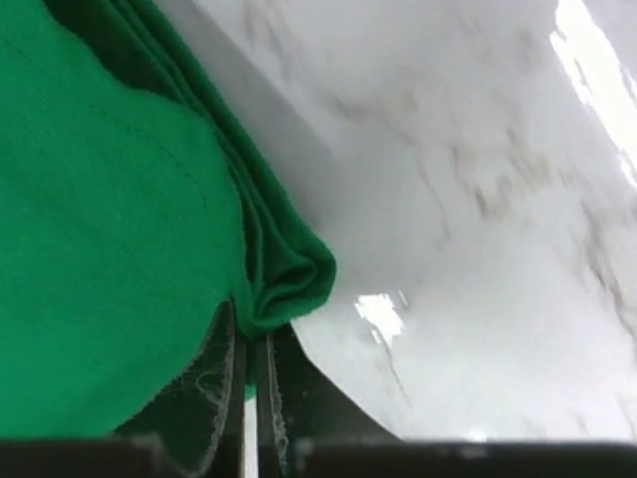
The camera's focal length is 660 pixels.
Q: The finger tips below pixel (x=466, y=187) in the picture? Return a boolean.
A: True.
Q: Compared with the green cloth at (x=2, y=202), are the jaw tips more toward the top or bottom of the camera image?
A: The jaw tips are nearer the bottom of the camera image than the green cloth at (x=2, y=202).
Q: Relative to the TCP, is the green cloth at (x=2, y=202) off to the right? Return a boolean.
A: false
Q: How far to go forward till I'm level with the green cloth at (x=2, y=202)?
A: 0.025m along the approach axis.
